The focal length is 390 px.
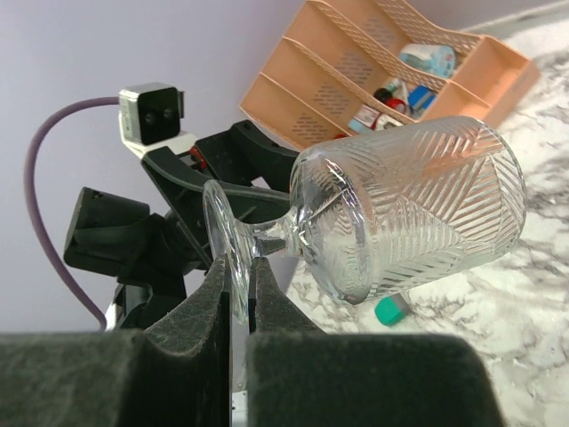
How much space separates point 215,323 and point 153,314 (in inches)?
11.96

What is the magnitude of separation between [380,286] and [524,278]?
1.623 feet

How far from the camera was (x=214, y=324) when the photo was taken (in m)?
0.082

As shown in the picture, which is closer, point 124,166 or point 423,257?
point 423,257

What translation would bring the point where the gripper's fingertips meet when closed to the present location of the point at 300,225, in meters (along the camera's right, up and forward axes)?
(0.020, 0.015, 0.002)

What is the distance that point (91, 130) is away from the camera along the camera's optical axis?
66.1 cm

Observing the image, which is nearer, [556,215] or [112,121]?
[556,215]

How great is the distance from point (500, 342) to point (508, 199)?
0.469 metres

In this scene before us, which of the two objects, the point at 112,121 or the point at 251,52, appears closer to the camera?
the point at 112,121

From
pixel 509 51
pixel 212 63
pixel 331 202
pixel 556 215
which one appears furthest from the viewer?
pixel 212 63

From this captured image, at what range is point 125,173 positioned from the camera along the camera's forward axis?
2.303ft

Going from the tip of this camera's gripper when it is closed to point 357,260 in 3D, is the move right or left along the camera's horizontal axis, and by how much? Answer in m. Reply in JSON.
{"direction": "right", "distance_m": 0.040}

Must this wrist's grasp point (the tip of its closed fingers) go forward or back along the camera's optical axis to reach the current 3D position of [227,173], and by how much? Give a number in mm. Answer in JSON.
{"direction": "forward", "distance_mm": 159}

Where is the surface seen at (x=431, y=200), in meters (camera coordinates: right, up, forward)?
(0.052, 0.005, 0.141)

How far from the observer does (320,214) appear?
0.468ft

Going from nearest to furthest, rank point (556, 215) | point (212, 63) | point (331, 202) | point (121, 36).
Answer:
1. point (331, 202)
2. point (556, 215)
3. point (121, 36)
4. point (212, 63)

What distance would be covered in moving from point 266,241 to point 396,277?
0.050 meters

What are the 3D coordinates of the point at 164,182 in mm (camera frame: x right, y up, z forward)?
(-82, 21, 260)

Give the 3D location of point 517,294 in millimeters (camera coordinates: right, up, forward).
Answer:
(314, -110, 536)

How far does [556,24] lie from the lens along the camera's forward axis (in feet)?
2.118

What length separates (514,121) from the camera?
0.635 metres

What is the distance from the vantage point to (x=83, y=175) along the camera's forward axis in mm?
662

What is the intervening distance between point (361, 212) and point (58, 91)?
672 mm

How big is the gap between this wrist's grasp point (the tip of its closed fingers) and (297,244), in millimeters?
21

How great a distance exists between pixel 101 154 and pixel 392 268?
66.1cm

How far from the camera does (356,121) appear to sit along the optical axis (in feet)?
2.937

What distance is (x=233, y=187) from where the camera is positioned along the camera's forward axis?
9.74 inches
